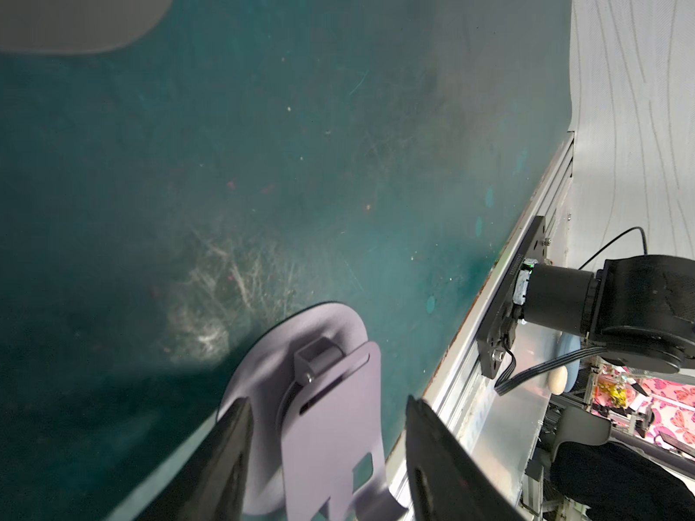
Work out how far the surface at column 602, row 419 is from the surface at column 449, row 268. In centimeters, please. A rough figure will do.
approx. 274 cm
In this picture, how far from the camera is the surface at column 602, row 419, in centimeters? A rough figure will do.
approx. 214 cm
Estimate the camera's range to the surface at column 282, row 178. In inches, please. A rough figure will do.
approx. 4 in
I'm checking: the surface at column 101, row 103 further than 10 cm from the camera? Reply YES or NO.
NO
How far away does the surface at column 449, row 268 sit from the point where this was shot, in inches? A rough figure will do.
approx. 9 in
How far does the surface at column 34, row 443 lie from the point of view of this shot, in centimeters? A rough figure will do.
approx. 7 cm
